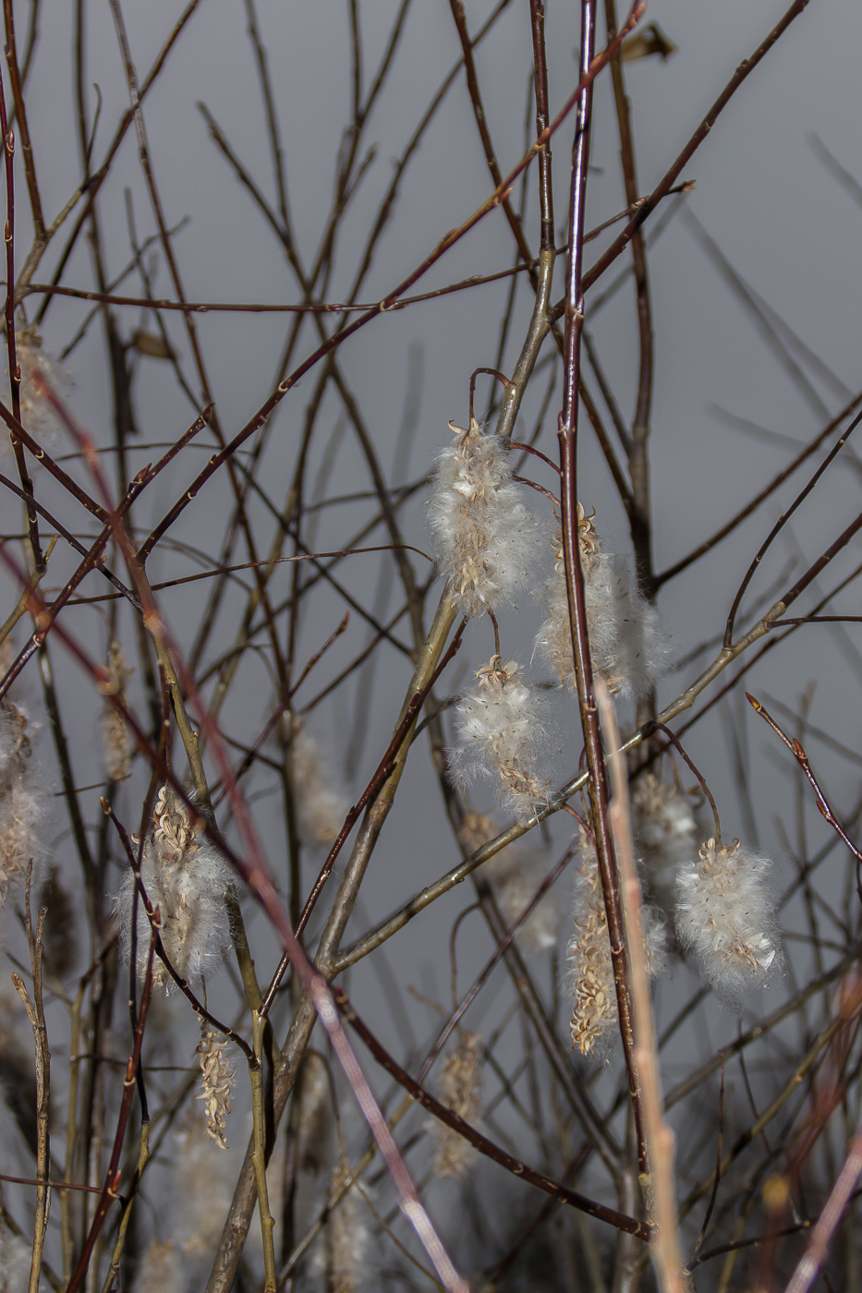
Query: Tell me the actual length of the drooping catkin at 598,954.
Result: approx. 1.9 inches
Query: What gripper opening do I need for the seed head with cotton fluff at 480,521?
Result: approx. 0.9 inches
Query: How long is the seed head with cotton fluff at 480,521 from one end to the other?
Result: approx. 1.7 inches
